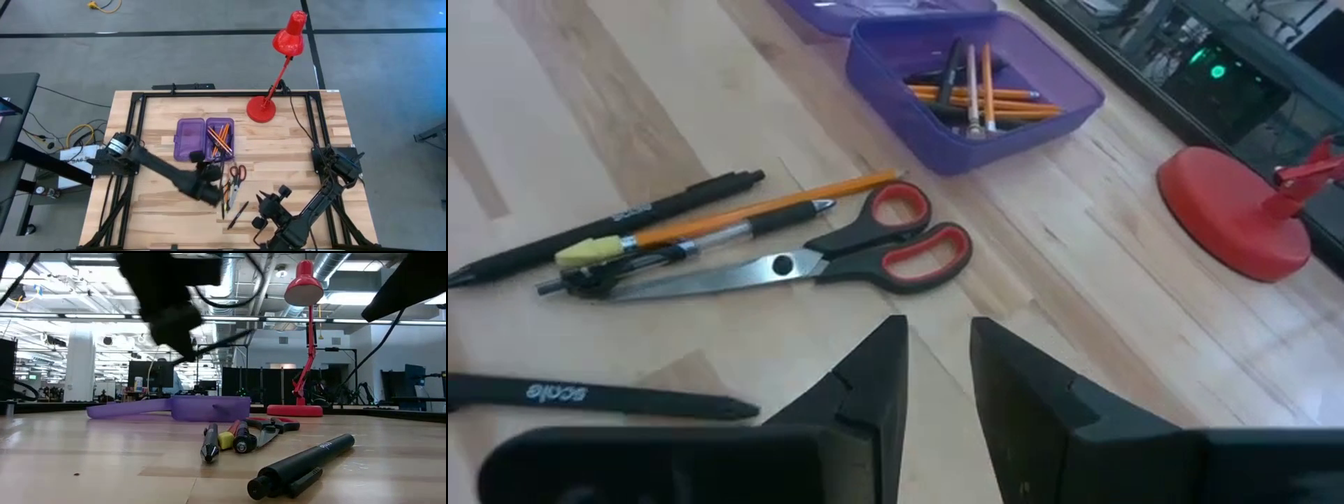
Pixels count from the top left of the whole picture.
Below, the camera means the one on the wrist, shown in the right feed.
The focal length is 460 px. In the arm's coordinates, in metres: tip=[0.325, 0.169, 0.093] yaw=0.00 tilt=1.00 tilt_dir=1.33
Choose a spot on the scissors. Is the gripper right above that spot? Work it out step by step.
Scissors: at (827, 259)
Spot straight below the gripper: (829, 437)
Gap right in the picture ≈ -0.010 m
Gap up in the picture ≈ 0.091 m
Picture right, in the arm's axes = (cos(yaw), sin(yaw)) = (cos(0.00), sin(0.00)) = (1.000, 0.000)
Picture up, in the arm's axes = (-sin(yaw), cos(yaw)) = (0.000, 1.000)
Move = gap right × picture right + gap up × picture up = -0.010 × (1.000, 0.000) + 0.091 × (0.000, 1.000) = (-0.010, 0.091) m
Target = tip + move = (0.325, 0.169) + (-0.010, 0.091) = (0.315, 0.260) m
Length of the move = √((-0.010)² + 0.091²) = 0.092 m
Lined up (within 0.02 m)? 0.092 ≥ 0.02, so no
